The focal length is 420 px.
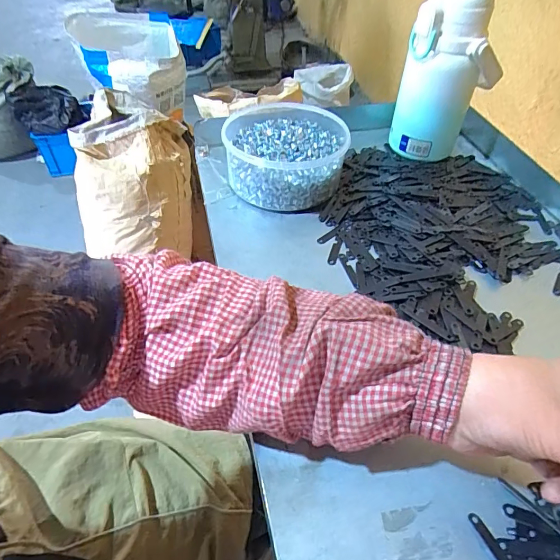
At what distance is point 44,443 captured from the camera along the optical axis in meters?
0.449

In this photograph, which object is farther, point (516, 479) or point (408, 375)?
point (516, 479)

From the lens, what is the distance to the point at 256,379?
10.24 inches

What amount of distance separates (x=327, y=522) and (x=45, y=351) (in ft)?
0.657

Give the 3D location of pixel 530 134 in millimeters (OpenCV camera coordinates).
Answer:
(861, -502, 1432)

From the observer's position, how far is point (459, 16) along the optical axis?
17.99 inches

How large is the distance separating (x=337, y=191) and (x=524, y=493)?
0.357 metres

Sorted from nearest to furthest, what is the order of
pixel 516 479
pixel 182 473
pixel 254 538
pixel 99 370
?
pixel 99 370, pixel 516 479, pixel 182 473, pixel 254 538

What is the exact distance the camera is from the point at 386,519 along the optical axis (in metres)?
0.268

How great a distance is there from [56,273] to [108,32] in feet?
5.109

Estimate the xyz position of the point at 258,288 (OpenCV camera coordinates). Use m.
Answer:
(-0.015, 0.006, 0.291)

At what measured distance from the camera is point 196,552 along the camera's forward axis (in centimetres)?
45.5

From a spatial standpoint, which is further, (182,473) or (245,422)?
(182,473)

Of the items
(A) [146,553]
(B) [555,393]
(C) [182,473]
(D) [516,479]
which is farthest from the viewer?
(C) [182,473]

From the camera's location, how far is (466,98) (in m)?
0.534

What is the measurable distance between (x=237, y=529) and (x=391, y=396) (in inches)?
13.29

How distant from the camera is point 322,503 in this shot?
27.2 centimetres

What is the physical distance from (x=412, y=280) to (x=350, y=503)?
0.209m

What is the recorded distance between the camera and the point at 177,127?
132.1cm

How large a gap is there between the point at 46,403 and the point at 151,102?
1.372 metres

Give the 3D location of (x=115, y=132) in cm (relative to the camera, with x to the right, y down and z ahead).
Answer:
(-42.5, -38.0, 107.1)

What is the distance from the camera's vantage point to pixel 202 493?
1.577ft

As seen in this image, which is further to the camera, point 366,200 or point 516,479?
point 366,200
